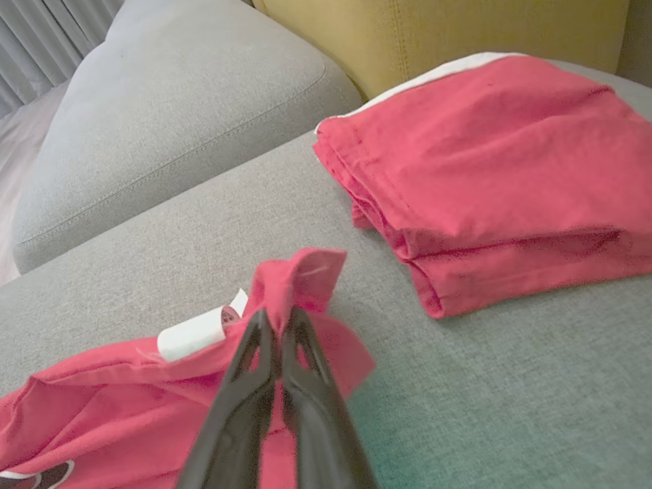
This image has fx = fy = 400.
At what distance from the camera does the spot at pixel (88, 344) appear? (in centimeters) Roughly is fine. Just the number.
23
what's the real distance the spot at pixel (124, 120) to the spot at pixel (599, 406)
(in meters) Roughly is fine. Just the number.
0.63
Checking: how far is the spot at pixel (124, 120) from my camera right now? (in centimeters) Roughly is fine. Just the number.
58
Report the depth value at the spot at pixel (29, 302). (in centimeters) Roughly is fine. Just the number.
29
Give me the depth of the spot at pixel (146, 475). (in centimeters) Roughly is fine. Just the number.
14
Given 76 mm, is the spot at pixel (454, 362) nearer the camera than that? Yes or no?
no
